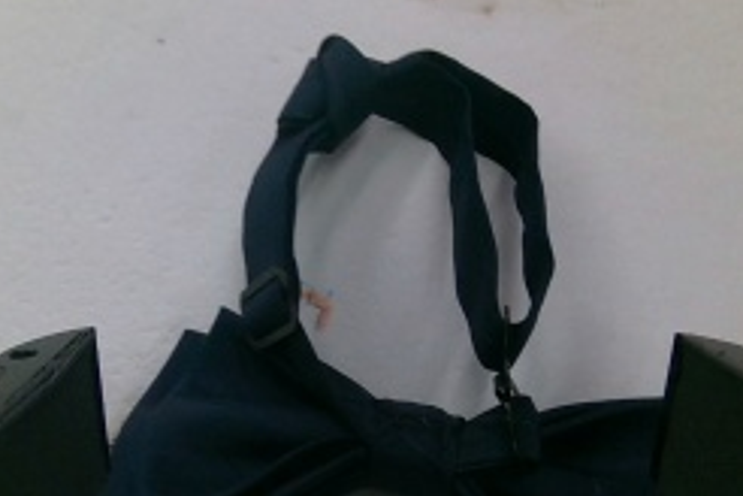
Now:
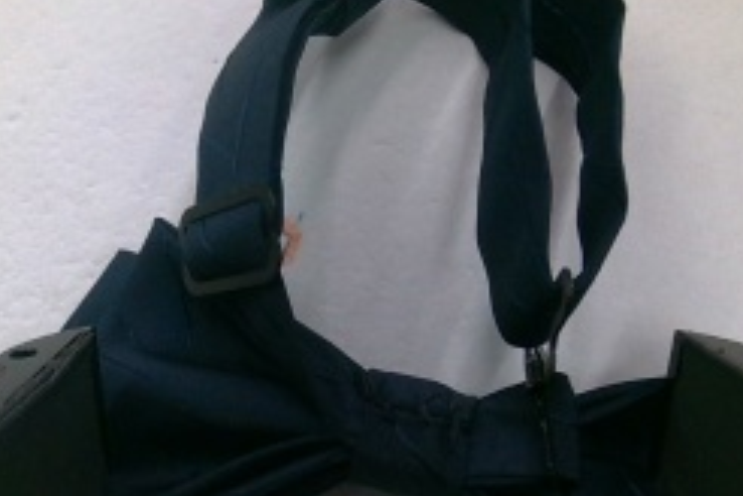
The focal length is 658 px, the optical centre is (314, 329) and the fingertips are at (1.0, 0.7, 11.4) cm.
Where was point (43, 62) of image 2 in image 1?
[129, 177]
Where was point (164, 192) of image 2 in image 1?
[223, 275]
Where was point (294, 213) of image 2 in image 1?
[322, 289]
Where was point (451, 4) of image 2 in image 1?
[415, 120]
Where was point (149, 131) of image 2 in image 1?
[211, 229]
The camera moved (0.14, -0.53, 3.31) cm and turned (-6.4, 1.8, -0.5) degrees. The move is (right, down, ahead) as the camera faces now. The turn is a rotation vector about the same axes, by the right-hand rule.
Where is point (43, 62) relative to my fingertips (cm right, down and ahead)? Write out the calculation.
Match in image 1: (129, 177)
Lens distortion: small
Without the rotation = (129, 177) rotated by (6.4, -1.8, 0.5) degrees = (102, 93)
Parallax in x = 102 − 43 = 59 px
Pixels from centre = 102 − 314 = -212 px
Depth = (focal length × move right − pixels from centre × move ahead) ÷ parallax = (658 × 0.14 − (-212) × 3.31) ÷ 59 = (92.12 − (-701.72)) ÷ 59 = 793.84 ÷ 59 = 13.5 cm
Right of the camera = (x − centre x) × depth ÷ focal length = (43 − 314) × 13.5 ÷ 658 = -5.6 cm
Down from the camera = (y − centre y) × depth ÷ focal length = (62 − 329) × 13.5 ÷ 658 = -5.5 cm
From the fingertips = (right, down, depth) − fingertips = (-5.6, -5.5, 13.5) − (1.0, 0.7, 11.4) = (-6.6, -6.2, 2.1) cm
Would the fingertips close on that exact spot? no
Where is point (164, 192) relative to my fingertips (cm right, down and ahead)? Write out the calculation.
Match in image 1: (223, 275)
Lens distortion: small
Without the rotation = (223, 275) rotated by (6.4, -1.8, 0.5) degrees = (201, 199)
Parallax in x = 201 − 164 = 37 px
Pixels from centre = 201 − 314 = -113 px
Depth = (focal length × move right − pixels from centre × move ahead) ÷ parallax = (658 × 0.14 − (-113) × 3.31) ÷ 37 = (92.12 − (-374.03)) ÷ 37 = 466.15 ÷ 37 = 12.6 cm
Right of the camera = (x − centre x) × depth ÷ focal length = (164 − 314) × 12.6 ÷ 658 = -2.9 cm
Down from the camera = (y − centre y) × depth ÷ focal length = (192 − 329) × 12.6 ÷ 658 = -2.6 cm
From the fingertips = (right, down, depth) − fingertips = (-2.9, -2.6, 12.6) − (1.0, 0.7, 11.4) = (-3.9, -3.3, 1.2) cm
Would the fingertips close on that exact spot? no
